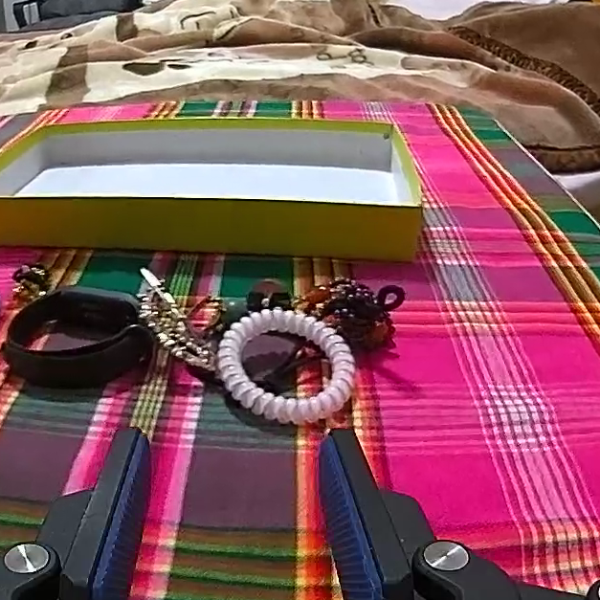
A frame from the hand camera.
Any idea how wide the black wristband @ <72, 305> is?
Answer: approx. 62 mm
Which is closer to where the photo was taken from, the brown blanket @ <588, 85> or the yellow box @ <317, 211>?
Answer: the yellow box
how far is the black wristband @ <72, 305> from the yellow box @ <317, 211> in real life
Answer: approx. 132 mm
